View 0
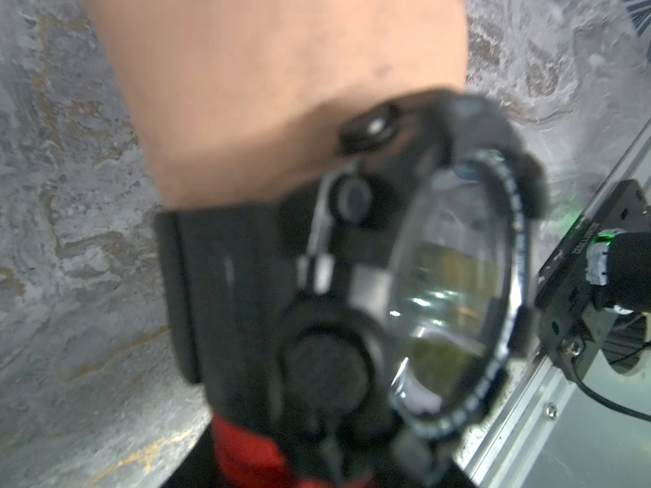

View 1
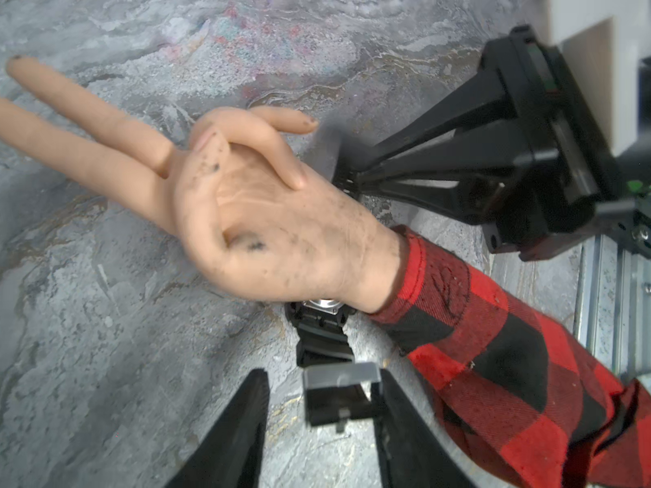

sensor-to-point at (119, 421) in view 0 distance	124 millimeters
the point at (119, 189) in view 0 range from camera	125 millimeters
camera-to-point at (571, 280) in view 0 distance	236 millimeters
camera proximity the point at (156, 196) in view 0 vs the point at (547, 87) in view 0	The point at (156, 196) in view 0
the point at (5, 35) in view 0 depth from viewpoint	110 millimeters
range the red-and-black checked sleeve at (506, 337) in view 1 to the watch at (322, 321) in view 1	104 millimeters
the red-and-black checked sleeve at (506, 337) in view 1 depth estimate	156 millimeters
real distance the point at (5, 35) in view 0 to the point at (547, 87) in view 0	369 millimeters
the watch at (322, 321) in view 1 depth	139 millimeters
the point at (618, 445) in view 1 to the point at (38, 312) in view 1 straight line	340 millimeters
